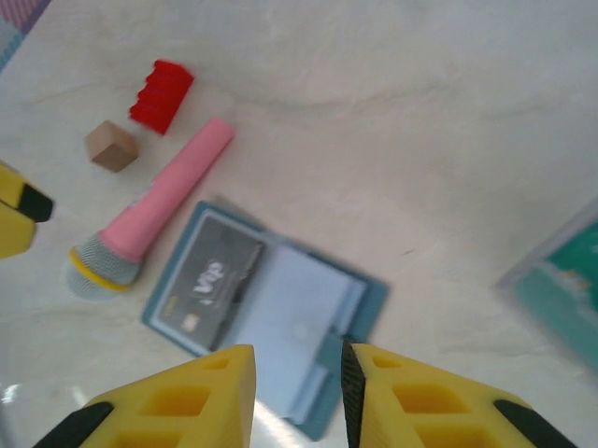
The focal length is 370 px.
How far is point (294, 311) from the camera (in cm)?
23.6
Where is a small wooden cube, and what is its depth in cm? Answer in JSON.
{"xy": [110, 145], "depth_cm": 32.0}
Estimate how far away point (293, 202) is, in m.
0.269
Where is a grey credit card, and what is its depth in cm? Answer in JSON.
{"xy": [204, 294], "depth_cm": 26.4}
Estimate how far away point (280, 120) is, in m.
0.291
